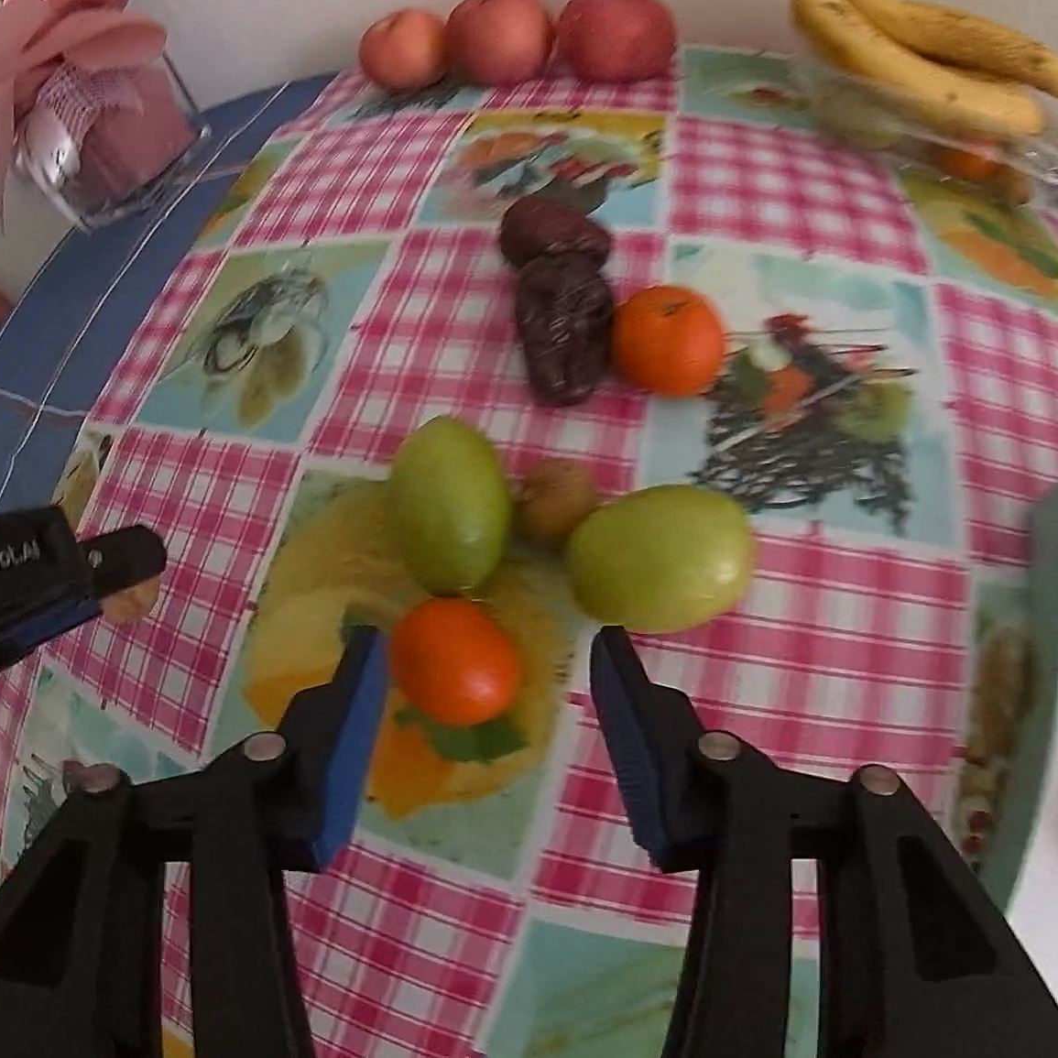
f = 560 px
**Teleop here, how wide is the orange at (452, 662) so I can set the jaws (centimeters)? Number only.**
4

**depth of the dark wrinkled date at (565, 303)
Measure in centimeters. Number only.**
18

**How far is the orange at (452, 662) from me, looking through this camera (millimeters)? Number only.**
136

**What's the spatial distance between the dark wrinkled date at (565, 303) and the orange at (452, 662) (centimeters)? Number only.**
12

